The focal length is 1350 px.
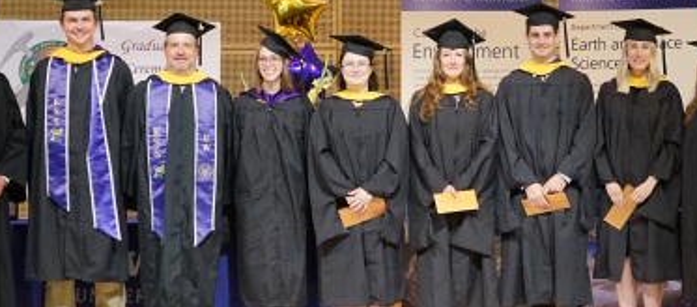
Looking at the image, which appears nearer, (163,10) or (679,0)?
(679,0)

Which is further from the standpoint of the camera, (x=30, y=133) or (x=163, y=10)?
(x=163, y=10)

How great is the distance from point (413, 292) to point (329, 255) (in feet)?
2.17

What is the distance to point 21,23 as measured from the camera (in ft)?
27.1

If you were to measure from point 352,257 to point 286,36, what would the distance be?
1.63 m

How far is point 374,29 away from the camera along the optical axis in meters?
8.86

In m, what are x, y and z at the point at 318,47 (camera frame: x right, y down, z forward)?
(-0.20, -0.69, 8.90)

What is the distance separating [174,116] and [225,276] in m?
0.83

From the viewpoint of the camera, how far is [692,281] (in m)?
6.38

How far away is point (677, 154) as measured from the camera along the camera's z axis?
6.46 meters

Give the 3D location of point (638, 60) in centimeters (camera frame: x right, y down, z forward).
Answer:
(141, -45, 651)

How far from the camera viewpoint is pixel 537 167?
6.44 metres

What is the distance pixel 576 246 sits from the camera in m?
6.40

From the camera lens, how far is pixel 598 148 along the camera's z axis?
256 inches

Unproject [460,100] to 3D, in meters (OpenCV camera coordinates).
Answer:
(0.54, -0.26, 6.50)

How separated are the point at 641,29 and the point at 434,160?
119 centimetres

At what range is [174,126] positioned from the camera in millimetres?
6456

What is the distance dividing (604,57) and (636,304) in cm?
162

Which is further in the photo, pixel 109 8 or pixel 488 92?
pixel 109 8

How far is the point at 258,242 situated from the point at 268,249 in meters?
0.06

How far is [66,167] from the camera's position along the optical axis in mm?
6419
